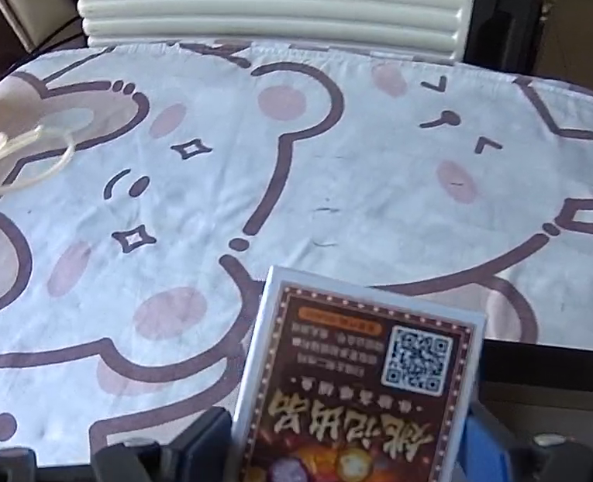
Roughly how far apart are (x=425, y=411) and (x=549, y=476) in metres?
0.049

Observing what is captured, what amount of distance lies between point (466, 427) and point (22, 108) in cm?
57.6

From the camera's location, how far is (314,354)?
12.9cm

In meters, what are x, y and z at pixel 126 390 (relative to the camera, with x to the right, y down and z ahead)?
(-0.115, 0.098, 0.364)

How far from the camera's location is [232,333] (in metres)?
0.381

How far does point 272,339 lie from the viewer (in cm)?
13.0

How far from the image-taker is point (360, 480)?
12.1 cm

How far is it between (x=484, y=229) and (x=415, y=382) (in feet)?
1.019

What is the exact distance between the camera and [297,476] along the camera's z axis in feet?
0.402

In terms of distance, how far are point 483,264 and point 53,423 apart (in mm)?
319

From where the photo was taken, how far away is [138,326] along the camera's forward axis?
39.9 cm

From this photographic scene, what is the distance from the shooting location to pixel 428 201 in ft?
1.431

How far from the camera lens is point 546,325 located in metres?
0.350

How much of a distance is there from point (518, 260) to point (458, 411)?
0.962 ft

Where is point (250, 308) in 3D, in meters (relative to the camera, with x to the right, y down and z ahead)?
(-0.032, 0.046, 0.392)

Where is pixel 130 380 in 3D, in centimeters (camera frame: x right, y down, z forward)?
(-11.3, 9.2, 36.8)

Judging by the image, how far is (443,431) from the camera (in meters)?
0.122
